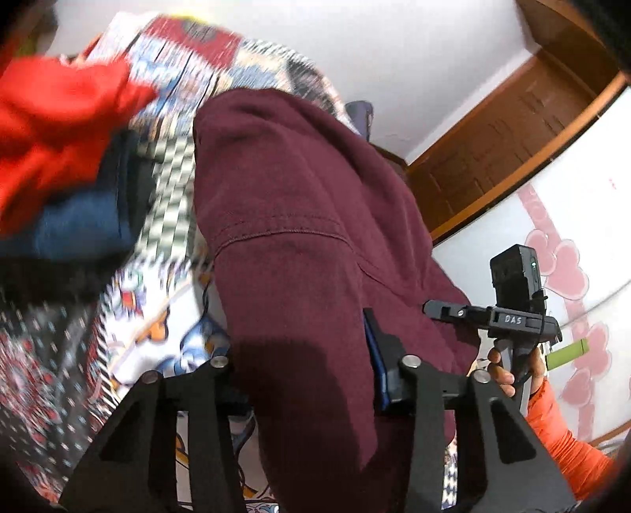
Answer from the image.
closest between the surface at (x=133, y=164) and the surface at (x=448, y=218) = the surface at (x=133, y=164)
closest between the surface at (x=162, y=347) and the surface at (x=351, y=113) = the surface at (x=162, y=347)
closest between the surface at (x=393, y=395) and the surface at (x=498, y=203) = the surface at (x=393, y=395)
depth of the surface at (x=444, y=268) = 48.3 inches
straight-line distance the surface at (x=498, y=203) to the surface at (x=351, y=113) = 41.3 inches
